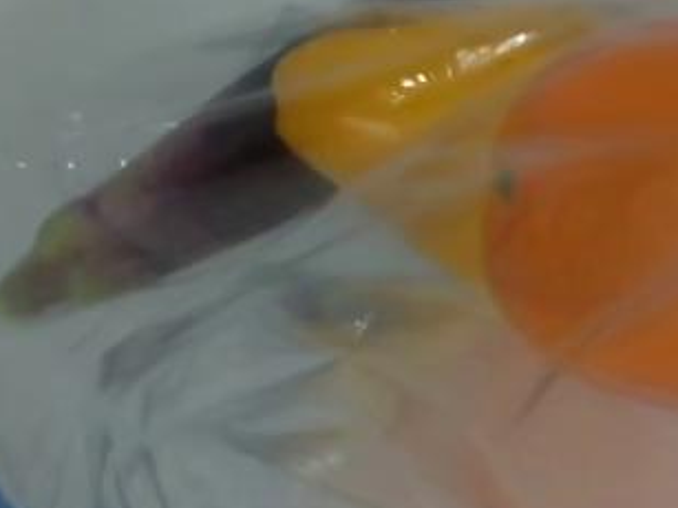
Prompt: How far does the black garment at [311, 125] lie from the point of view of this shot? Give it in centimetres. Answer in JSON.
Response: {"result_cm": null}

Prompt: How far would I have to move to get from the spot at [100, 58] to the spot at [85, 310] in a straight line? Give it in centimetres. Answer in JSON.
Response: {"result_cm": 10.9}

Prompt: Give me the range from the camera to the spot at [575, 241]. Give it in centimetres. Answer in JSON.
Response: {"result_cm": 30.8}

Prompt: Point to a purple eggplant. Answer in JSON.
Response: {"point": [193, 184]}

